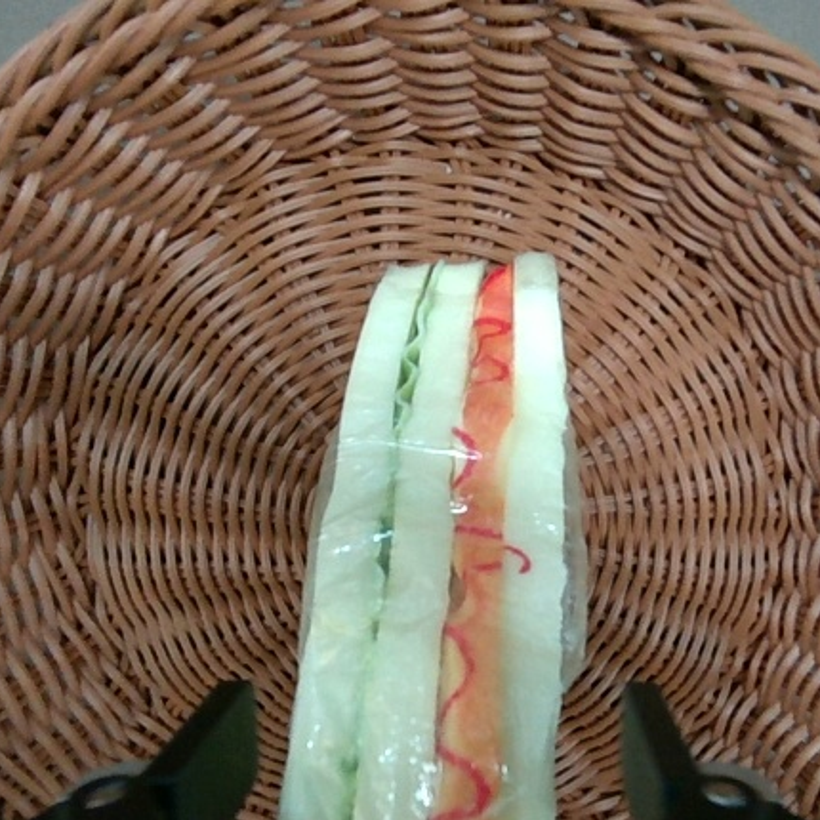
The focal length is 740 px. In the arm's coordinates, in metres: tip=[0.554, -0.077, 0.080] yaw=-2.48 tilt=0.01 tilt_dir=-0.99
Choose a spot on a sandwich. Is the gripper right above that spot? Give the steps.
Sandwich: pixel (445, 632)
Where the gripper would land: (444, 704)
Error right in the picture ~ 0.002 m
Error up in the picture ~ 0.026 m
Picture right, in the arm's axes = (cos(yaw), sin(yaw)) = (cos(-2.48), sin(-2.48)) = (-0.789, -0.614)
Picture up, in the arm's axes = (-sin(yaw), cos(yaw)) = (0.614, -0.789)
Move = error right * picture right + error up * picture up = 0.002 * (-0.789, -0.614) + 0.026 * (0.614, -0.789) = (0.014, -0.022) m
New position = tip + move = (0.554, -0.077) + (0.014, -0.022) = (0.568, -0.099) m
Distance to move = sqrt(0.014**2 + (-0.022)**2) = 0.026 m
Lined up (within 0.02 m)? 0.026 >= 0.02, so no
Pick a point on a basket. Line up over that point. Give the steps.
Basket: pixel (113, 380)
Where the gripper would land: (444, 704)
Error right in the picture ~ -0.101 m
Error up in the picture ~ 0.071 m
Picture right, in the arm's axes = (cos(yaw), sin(yaw)) = (cos(-2.48), sin(-2.48)) = (-0.789, -0.614)
Picture up, in the arm's axes = (-sin(yaw), cos(yaw)) = (0.614, -0.789)
Move = error right * picture right + error up * picture up = -0.101 * (-0.789, -0.614) + 0.071 * (0.614, -0.789) = (0.123, 0.006) m
New position = tip + move = (0.554, -0.077) + (0.123, 0.006) = (0.677, -0.071) m
Distance to move = sqrt(0.123**2 + 0.006**2) = 0.123 m
Lined up already (within 0.02 m)? 0.123 >= 0.02, so no
